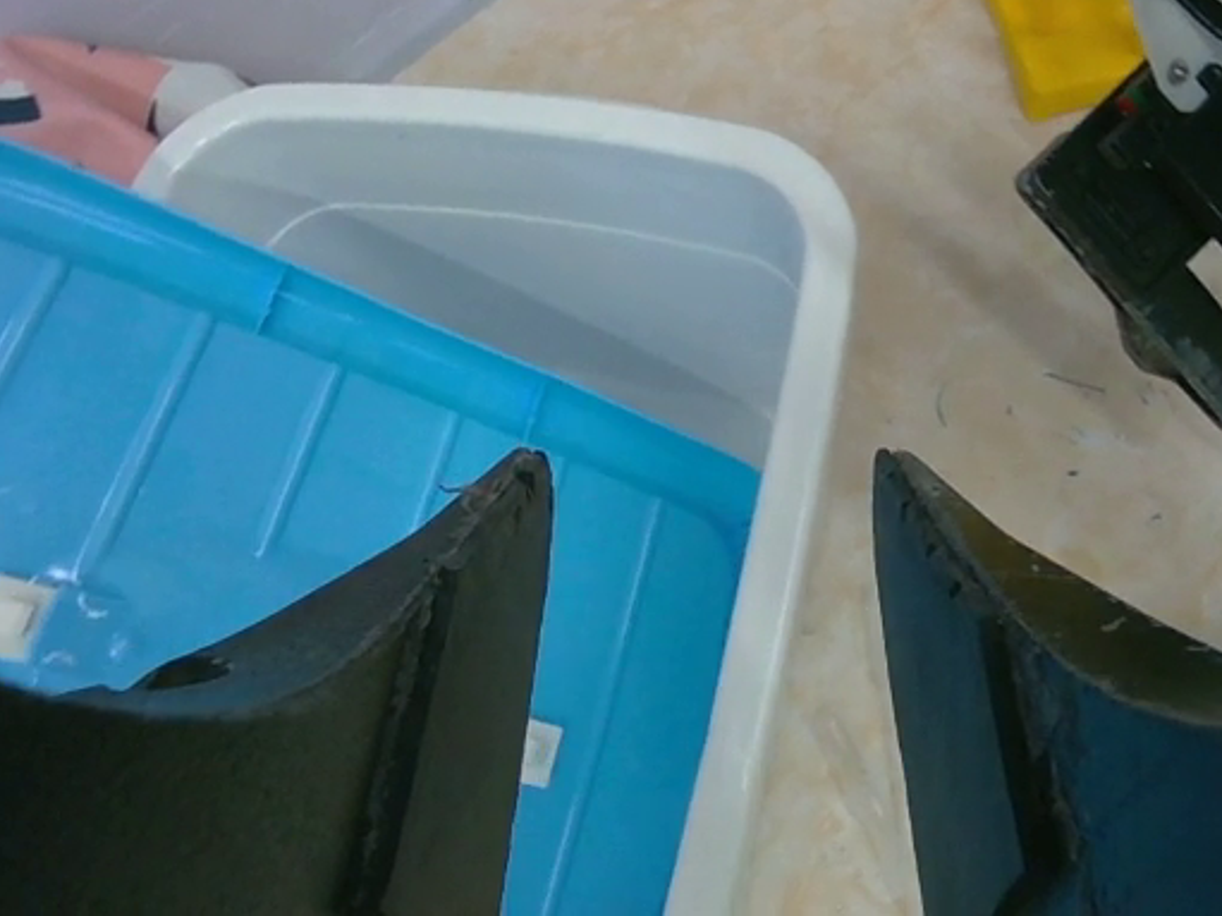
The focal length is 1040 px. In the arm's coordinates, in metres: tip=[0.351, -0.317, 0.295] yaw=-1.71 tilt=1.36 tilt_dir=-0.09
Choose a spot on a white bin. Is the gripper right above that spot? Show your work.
White bin: at (620, 240)
Where the gripper would land: (796, 620)
Error right in the image ≈ -0.059 m
Error up in the image ≈ 0.136 m
Image right, in the arm's axes = (cos(yaw), sin(yaw)) = (cos(-1.71), sin(-1.71)) = (-0.139, -0.990)
Image up, in the arm's axes = (-sin(yaw), cos(yaw)) = (0.990, -0.139)
Move = error right × image right + error up × image up = -0.059 × (-0.139, -0.990) + 0.136 × (0.990, -0.139) = (0.143, 0.040) m
Goal = tip + move = (0.351, -0.317) + (0.143, 0.040) = (0.494, -0.277) m
Length of the move = √(0.143² + 0.040²) = 0.148 m
Lined up (within 0.02 m)? 0.148 ≥ 0.02, so no
